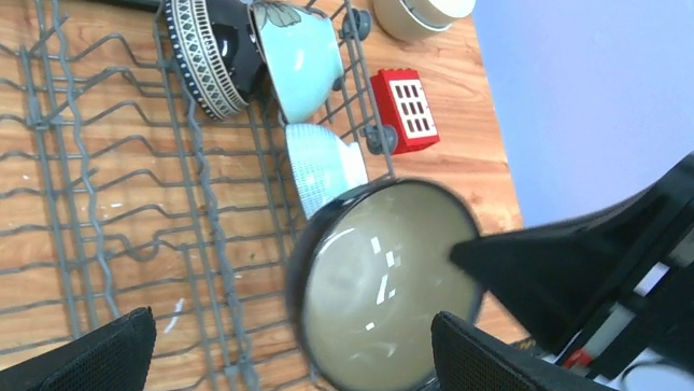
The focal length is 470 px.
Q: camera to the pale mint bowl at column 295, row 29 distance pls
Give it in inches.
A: 15.6 inches.
